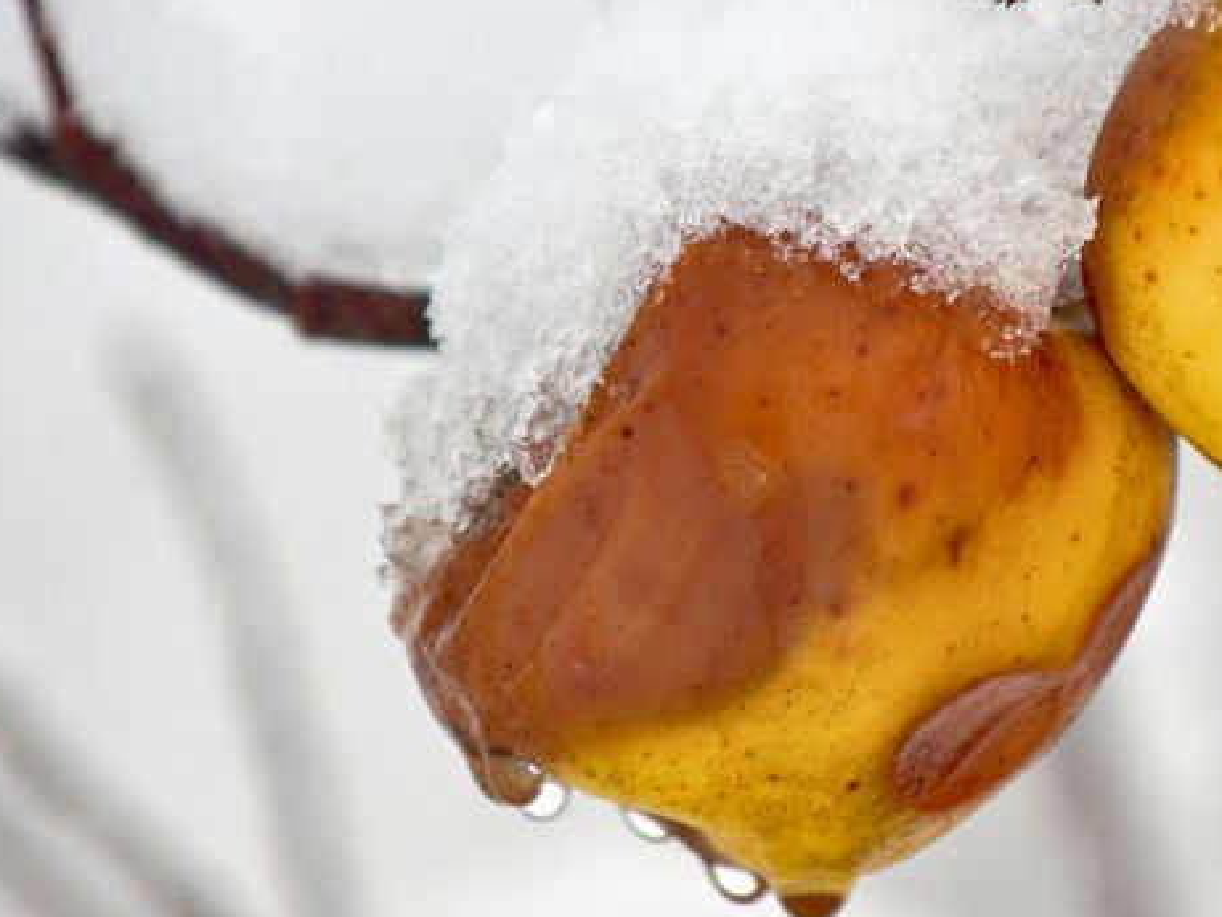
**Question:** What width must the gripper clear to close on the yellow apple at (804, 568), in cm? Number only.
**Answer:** 5.9

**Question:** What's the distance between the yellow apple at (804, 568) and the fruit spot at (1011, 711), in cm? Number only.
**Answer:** 2.2

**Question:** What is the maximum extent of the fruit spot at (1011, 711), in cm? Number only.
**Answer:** 2.6

